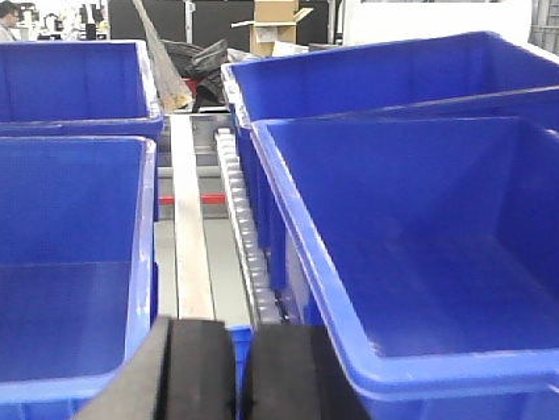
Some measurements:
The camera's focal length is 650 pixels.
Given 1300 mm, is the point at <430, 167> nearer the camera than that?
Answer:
yes
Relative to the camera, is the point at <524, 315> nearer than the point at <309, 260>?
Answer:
no
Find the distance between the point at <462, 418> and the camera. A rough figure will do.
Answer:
Close to 406 mm.
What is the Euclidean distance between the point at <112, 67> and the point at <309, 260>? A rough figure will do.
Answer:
795 mm or so.
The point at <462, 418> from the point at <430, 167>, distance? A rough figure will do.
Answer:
About 467 mm apart.
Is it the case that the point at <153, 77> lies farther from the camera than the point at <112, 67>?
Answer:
no
